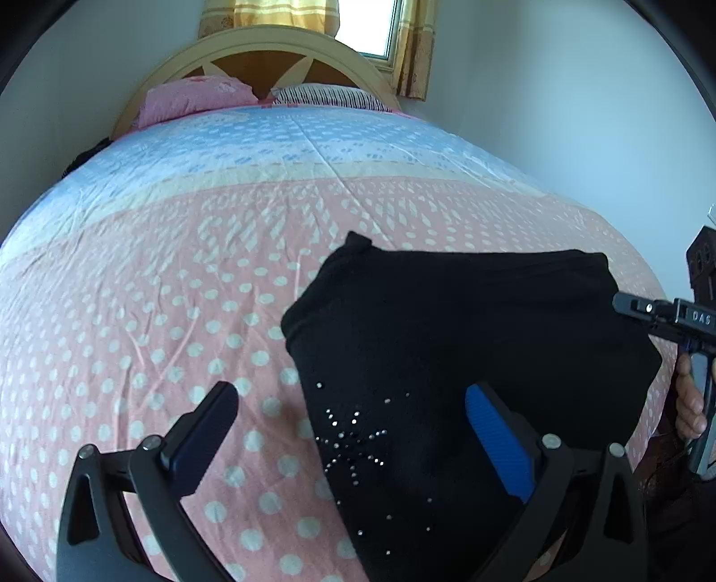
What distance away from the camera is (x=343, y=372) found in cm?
10.8

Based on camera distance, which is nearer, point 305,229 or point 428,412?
point 428,412

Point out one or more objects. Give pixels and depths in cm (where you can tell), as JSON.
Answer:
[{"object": "pink dotted bedspread", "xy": [156, 313], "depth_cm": 15.0}, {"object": "pink pillow", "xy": [192, 96], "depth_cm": 80.9}, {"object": "striped pillow", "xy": [331, 96], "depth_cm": 113.2}, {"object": "wooden headboard", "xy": [268, 44]}]

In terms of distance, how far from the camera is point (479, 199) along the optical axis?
0.345 meters

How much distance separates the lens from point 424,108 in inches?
63.77

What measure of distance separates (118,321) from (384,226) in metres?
0.238

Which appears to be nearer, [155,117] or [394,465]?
[394,465]

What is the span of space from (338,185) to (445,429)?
29.7 cm

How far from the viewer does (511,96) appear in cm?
123.5

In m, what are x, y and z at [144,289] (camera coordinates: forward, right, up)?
(0.163, -0.153, 0.012)

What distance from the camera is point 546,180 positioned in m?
1.249

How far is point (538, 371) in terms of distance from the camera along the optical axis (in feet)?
0.383

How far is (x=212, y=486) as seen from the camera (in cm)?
8.8

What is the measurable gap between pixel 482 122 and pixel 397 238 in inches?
83.89

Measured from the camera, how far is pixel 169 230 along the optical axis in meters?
0.217

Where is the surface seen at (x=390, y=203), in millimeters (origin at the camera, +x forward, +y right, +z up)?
(293, 46, 115)

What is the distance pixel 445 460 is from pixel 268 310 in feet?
0.425

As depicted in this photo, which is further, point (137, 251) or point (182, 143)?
point (182, 143)
